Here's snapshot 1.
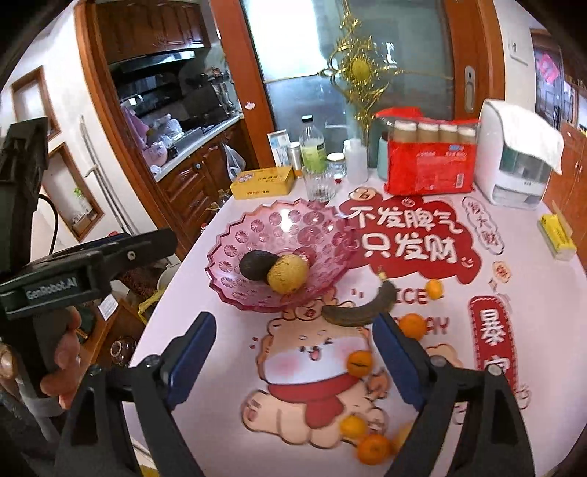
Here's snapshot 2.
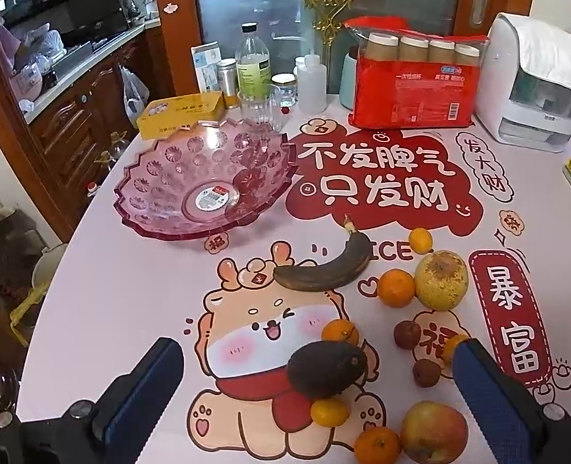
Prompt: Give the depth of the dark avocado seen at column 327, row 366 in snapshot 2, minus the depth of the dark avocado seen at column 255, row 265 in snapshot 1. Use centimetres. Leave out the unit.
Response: -12.7

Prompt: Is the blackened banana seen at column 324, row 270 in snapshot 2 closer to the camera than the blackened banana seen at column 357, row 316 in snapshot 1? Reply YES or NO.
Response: NO

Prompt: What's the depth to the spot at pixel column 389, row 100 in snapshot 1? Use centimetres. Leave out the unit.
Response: 51.5

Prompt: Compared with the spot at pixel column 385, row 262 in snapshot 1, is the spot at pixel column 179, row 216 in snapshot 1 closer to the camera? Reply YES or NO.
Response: NO

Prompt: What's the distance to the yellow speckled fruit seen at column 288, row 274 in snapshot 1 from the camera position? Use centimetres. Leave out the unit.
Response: 35.6

